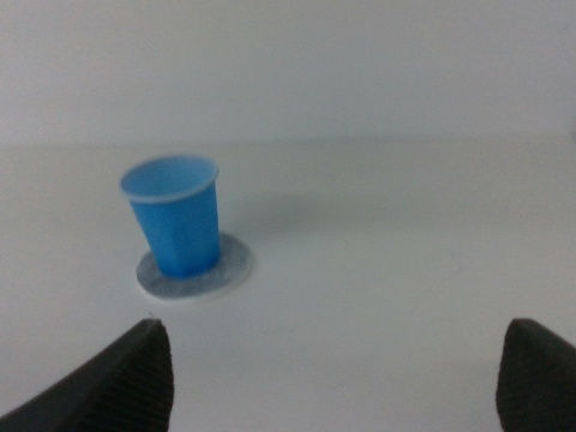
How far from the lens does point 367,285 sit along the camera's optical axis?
1.304ft

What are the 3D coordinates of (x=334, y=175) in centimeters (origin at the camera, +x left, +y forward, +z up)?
(-4.8, 55.8, 4.1)

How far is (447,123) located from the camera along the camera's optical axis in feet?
1.988

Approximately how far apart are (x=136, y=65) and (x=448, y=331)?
448 millimetres

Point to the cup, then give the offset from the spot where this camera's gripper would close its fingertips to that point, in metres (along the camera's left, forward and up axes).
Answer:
(175, 214), offset (0.087, 0.257, 0.034)

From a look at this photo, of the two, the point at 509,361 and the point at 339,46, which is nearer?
the point at 509,361

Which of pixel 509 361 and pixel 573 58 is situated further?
pixel 573 58

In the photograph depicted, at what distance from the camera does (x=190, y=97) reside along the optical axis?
2.042 ft

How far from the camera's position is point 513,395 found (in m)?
0.110

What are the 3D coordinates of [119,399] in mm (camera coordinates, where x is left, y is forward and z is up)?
(28, 91, -30)

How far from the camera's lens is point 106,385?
3.45 inches

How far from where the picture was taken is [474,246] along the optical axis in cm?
43.0

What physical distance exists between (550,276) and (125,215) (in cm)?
37.3

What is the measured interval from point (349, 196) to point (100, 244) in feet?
0.759

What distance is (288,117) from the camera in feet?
2.044

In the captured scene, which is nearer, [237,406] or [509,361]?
[509,361]

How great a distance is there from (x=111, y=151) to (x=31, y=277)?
0.257m

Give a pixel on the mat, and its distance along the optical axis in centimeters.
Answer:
(211, 276), 41.6 centimeters

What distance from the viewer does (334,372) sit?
327 mm
